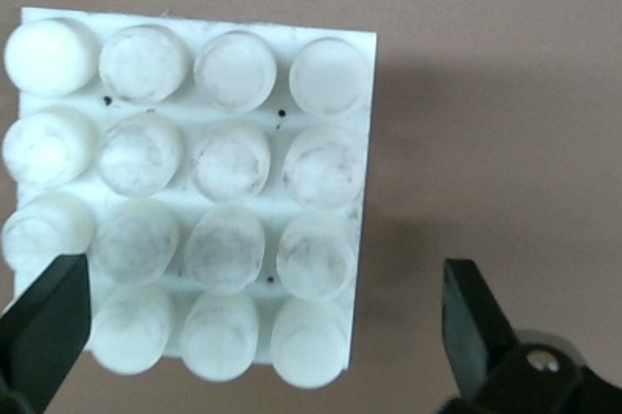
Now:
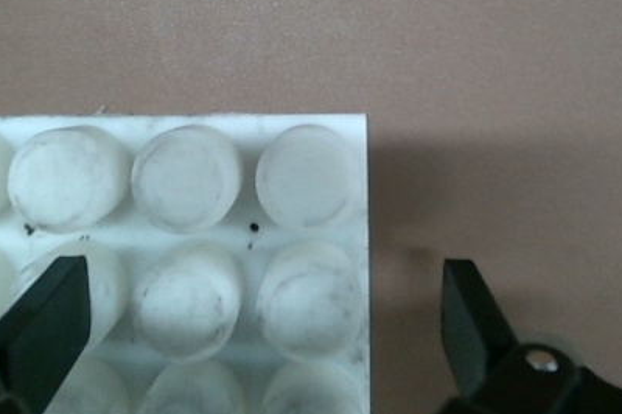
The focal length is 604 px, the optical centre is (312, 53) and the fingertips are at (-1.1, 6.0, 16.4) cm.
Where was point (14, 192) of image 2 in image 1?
[105, 72]
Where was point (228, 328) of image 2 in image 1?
[261, 182]
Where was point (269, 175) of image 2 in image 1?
[300, 73]
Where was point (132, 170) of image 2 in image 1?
[195, 62]
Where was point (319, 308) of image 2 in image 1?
[330, 174]
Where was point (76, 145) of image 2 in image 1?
[154, 40]
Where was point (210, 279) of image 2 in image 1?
[250, 147]
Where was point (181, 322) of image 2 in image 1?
[226, 176]
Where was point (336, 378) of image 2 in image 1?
[337, 226]
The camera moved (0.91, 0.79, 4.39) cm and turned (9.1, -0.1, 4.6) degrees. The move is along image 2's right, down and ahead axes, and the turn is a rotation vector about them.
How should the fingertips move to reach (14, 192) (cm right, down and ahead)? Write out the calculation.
Same point in image 1: (105, 72)
Lens distortion: small
Without the rotation = (105, 72) rotated by (-9.1, 0.1, -4.6) degrees = (108, 186)
Disparity in x = 108 - 14 = 94 px
Pixels from centre = 108 - 312 = -204 px
Depth = (focal length * move right - pixels from centre * move ahead) / disparity = (604 * 0.91 - (-204) * 4.39) / 94 = (549.64 - (-895.56)) / 94 = 1445.2 / 94 = 15.4 cm
Right of the camera = (x - centre x) * depth / focal length = (14 - 312) * 15.4 / 604 = -7.6 cm
Down from the camera = (y - centre y) * depth / focal length = (192 - 53) * 15.4 / 604 = 3.5 cm
Offset = (right, down, depth) - fingertips = (-7.6, 3.5, 15.4) - (-1.1, 6.0, 16.4) = (-6.5, -2.5, -1.0) cm
Between the fingers? no
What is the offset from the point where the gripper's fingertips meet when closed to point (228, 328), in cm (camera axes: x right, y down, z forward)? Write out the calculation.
Same point in image 1: (261, 182)
Lens distortion: small
Without the rotation = (261, 182) rotated by (-9.1, 0.1, -4.6) degrees = (275, 291)
Disparity in x = 275 - 228 = 47 px
Pixels from centre = 275 - 312 = -37 px
Depth = (focal length * move right - pixels from centre * move ahead) / disparity = (604 * 0.91 - (-37) * 4.39) / 47 = (549.64 - (-162.43)) / 47 = 712.07 / 47 = 15.2 cm
Right of the camera = (x - centre x) * depth / focal length = (228 - 312) * 15.2 / 604 = -2.1 cm
Down from the camera = (y - centre y) * depth / focal length = (328 - 53) * 15.2 / 604 = 6.9 cm
Offset = (right, down, depth) - fingertips = (-2.1, 6.9, 15.2) - (-1.1, 6.0, 16.4) = (-1.0, 0.9, -1.2) cm
Between the fingers? yes
